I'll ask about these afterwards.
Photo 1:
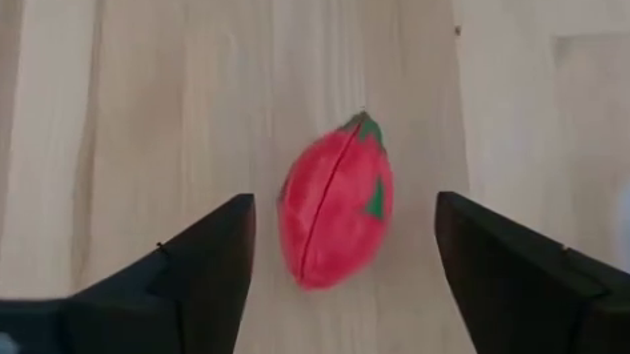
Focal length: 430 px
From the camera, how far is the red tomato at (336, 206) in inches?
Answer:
6.5
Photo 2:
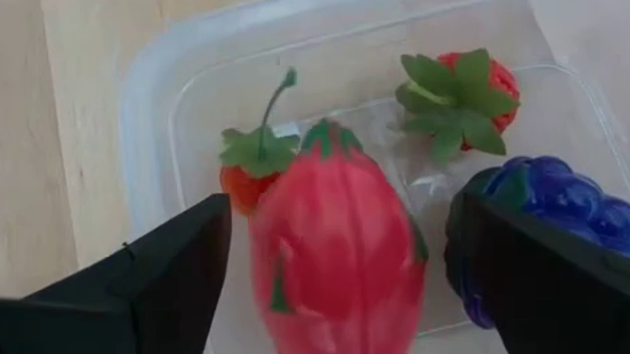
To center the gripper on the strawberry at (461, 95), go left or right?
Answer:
right
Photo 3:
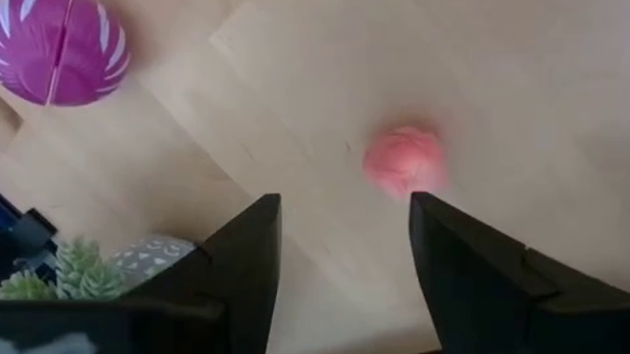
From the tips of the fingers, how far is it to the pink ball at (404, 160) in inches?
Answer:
2.4
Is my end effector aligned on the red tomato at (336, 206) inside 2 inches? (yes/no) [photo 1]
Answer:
Yes.
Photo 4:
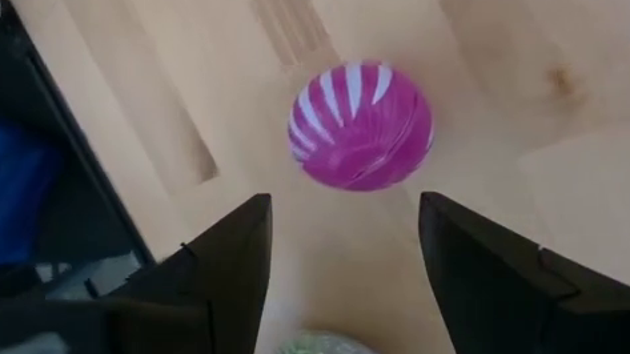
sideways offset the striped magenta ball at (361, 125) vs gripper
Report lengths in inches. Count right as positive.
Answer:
0.3
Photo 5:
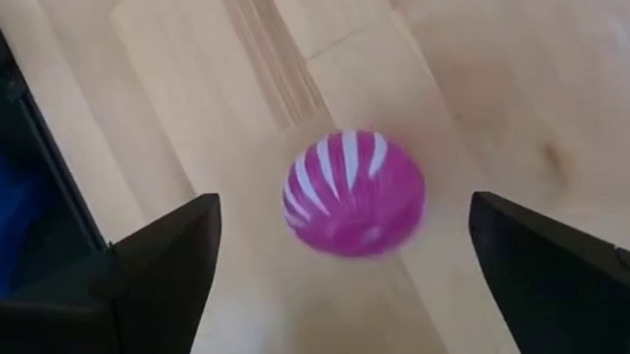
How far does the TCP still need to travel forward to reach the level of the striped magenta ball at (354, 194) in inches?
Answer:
1.3
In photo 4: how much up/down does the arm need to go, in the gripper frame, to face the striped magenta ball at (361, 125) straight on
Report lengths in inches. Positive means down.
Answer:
-0.3
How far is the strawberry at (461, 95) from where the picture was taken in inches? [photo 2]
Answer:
4.9
